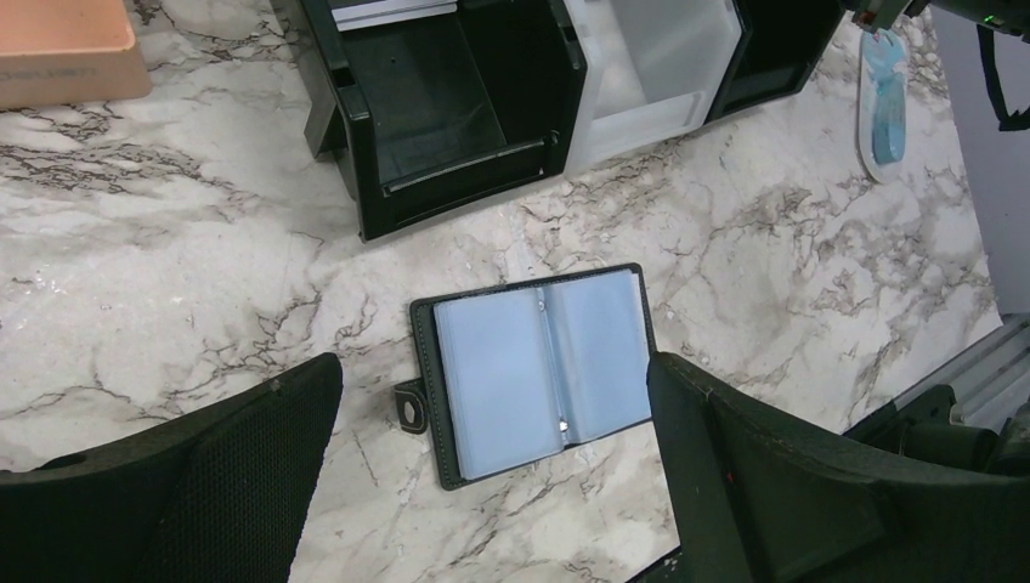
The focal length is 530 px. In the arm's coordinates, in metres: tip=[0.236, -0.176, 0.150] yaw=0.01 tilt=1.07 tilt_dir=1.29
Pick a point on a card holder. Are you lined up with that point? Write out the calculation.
Card holder: pixel (520, 394)
Spot straight below the gripper: (378, 363)
Gap right in the picture ≈ 0.078 m
Gap up in the picture ≈ -0.018 m
Picture right, in the arm's axes = (cos(yaw), sin(yaw)) = (cos(0.01), sin(0.01)) = (1.000, 0.010)
Picture up, in the arm's axes = (-sin(yaw), cos(yaw)) = (-0.010, 1.000)
Move = gap right × picture right + gap up × picture up = 0.078 × (1.000, 0.010) + (-0.018) × (-0.010, 1.000) = (0.078, -0.017) m
New position = tip + move = (0.236, -0.176) + (0.078, -0.017) = (0.314, -0.193) m
Distance to move = √(0.078² + (-0.017)²) = 0.080 m
Lined up (within 0.02 m)? 0.080 ≥ 0.02, so no
